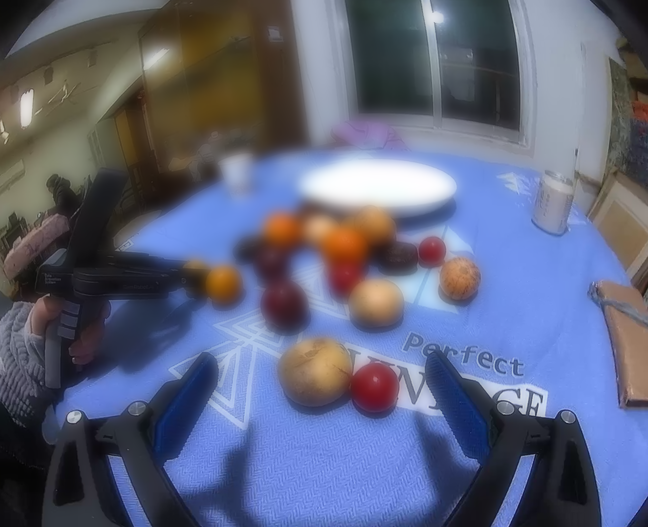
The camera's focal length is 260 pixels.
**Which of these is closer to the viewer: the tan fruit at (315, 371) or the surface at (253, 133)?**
The nearer to the camera, of the tan fruit at (315, 371) and the surface at (253, 133), is the tan fruit at (315, 371).

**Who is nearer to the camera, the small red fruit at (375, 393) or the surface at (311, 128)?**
Depth-wise, of the small red fruit at (375, 393) and the surface at (311, 128), the nearer is the small red fruit at (375, 393).

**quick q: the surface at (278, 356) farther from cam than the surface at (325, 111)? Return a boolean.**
False

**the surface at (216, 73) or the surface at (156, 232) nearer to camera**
In this photo, of the surface at (216, 73) and the surface at (156, 232), the one closer to the camera is the surface at (156, 232).

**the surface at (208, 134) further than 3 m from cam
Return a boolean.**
False

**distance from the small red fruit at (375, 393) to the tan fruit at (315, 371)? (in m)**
From the small red fruit at (375, 393) to the tan fruit at (315, 371) it is 0.037 m.

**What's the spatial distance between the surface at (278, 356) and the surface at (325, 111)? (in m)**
The estimated distance from the surface at (325, 111) to the surface at (278, 356) is 1.619 m.

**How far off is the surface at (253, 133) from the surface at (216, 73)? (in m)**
distance from the surface at (216, 73) to the surface at (253, 133) is roughly 0.504 m

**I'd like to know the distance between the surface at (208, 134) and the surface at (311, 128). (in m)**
The actual distance between the surface at (208, 134) and the surface at (311, 128) is close to 0.772 m.

